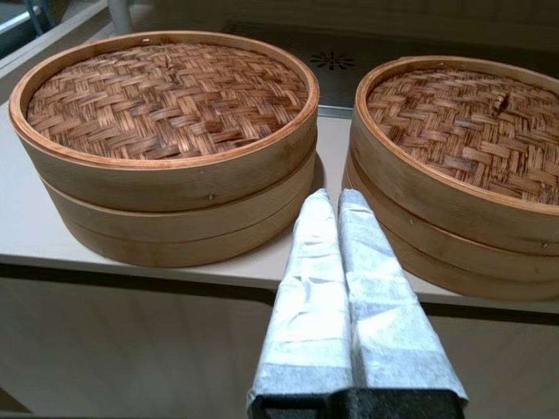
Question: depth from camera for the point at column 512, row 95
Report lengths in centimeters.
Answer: Around 36.2 cm.

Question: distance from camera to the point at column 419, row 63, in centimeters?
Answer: Somewhere near 38.9 cm.

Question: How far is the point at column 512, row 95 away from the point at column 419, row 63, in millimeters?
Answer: About 101 mm, straight-line.

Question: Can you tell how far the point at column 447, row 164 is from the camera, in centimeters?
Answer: The point at column 447, row 164 sits about 30.5 cm away.

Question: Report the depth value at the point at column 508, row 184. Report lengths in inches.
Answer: That's 11.3 in.

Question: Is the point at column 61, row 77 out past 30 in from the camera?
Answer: no

